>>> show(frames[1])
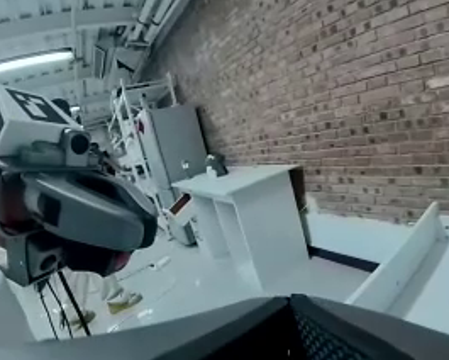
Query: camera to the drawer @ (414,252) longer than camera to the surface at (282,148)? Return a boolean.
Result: false
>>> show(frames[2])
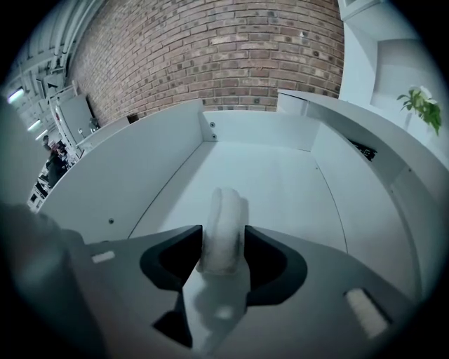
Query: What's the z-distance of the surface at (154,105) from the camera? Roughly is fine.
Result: approx. 0.8 m
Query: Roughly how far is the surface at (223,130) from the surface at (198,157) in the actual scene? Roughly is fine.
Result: approx. 0.1 m
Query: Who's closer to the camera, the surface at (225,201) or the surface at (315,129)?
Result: the surface at (225,201)
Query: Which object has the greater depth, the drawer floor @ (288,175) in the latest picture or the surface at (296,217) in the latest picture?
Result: the drawer floor @ (288,175) in the latest picture
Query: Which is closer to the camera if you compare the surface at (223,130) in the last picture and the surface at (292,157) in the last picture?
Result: the surface at (292,157) in the last picture
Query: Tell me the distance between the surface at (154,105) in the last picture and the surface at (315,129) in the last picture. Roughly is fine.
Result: approx. 1.2 m
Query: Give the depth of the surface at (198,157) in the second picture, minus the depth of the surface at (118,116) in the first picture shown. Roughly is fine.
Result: -3.6 m
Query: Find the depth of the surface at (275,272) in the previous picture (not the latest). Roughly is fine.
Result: approx. 1.7 m
